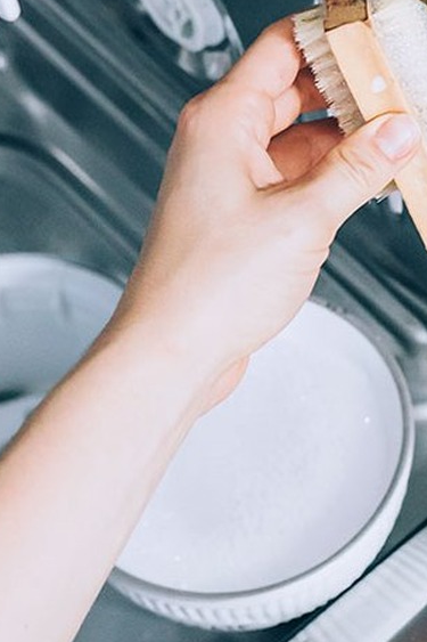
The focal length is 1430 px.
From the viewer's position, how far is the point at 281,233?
26.5 inches

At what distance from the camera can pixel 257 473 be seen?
0.90 m

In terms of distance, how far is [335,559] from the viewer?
0.79 m

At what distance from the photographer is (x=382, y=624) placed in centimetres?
82

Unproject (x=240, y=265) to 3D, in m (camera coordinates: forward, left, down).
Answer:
(0.67, -0.01, -0.03)

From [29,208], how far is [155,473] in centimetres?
48

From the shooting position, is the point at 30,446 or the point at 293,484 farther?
the point at 293,484

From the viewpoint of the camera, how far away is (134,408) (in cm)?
66

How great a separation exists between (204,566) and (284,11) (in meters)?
0.34

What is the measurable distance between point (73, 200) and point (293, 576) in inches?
16.0

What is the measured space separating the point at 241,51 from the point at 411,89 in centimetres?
30

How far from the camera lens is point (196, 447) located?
92cm

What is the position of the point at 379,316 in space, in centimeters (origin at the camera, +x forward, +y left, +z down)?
(96, -11, 0)

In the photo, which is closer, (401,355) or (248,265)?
(248,265)

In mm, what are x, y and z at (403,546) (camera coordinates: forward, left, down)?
(842, -110, 130)

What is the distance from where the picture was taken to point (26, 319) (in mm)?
1051

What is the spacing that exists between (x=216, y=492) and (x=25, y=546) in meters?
0.29

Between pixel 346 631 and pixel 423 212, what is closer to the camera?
pixel 423 212

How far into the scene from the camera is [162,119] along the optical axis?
3.47 ft

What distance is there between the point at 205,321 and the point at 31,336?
392mm

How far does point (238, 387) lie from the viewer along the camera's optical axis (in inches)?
36.9
